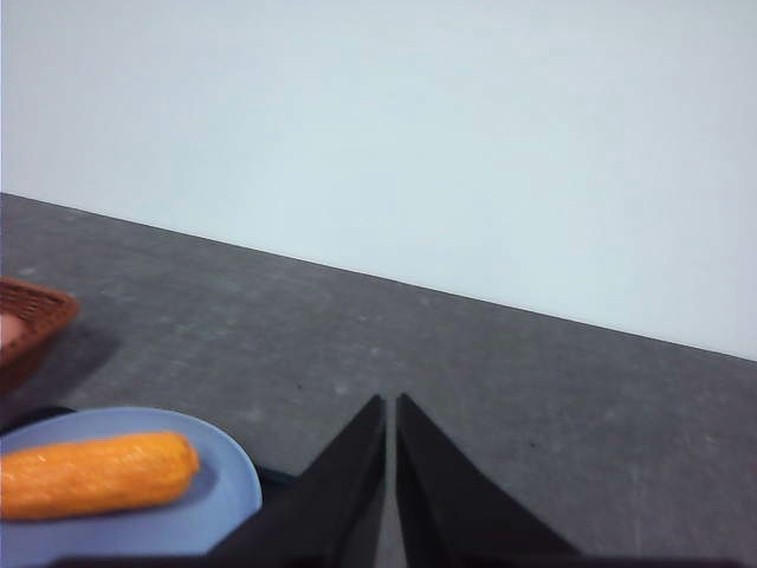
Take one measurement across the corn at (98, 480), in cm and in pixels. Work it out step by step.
Actual size: about 4.5 cm
Edges: (93, 440), (102, 512)
Apparent size = sqrt((102 - 93)^2 + (512 - 440)^2) = 73 px
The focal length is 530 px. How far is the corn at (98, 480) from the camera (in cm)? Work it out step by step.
Depth = focal length * actual size / apparent size = 530 * 4.5 / 73 = 32.7 cm
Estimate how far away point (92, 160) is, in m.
0.766
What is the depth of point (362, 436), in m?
0.098
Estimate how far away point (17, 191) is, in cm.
81.2
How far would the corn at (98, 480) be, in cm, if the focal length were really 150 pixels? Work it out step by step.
Depth = focal length * actual size / apparent size = 150 * 4.5 / 73 = 9.2 cm
